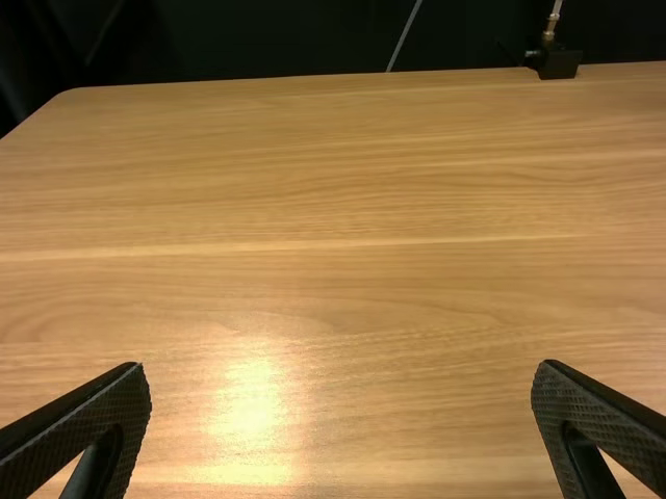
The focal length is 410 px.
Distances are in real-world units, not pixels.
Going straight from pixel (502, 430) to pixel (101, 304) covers 0.26 meters.
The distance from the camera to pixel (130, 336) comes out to 0.26 meters.
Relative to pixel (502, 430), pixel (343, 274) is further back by 0.08 meters.
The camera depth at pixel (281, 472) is 0.19 meters.
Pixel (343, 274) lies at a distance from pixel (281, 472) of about 0.13 meters.
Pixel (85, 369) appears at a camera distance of 0.24 meters.
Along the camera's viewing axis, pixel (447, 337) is 0.25 meters out.
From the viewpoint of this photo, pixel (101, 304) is 0.28 meters away.
